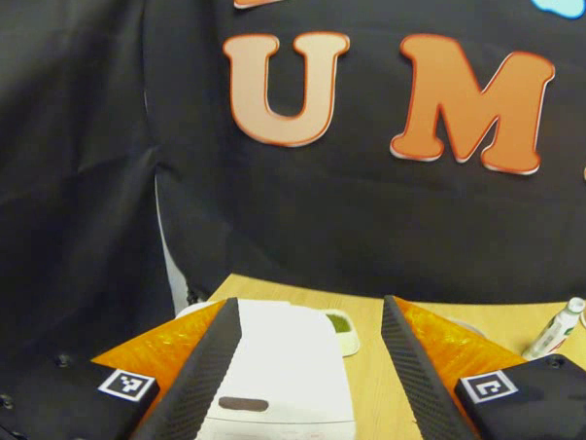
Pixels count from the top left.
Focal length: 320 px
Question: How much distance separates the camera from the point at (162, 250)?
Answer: 1089 mm, roughly.

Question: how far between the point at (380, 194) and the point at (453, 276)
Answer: ~323 mm

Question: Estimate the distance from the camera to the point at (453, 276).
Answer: The point at (453, 276) sits about 726 mm away.

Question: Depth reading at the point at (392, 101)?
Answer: I'd say 603 mm.

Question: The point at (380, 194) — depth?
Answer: The point at (380, 194) sits about 708 mm away.

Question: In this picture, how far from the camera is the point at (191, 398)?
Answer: 85 mm or so.

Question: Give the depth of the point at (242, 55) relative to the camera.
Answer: 698 mm, roughly.

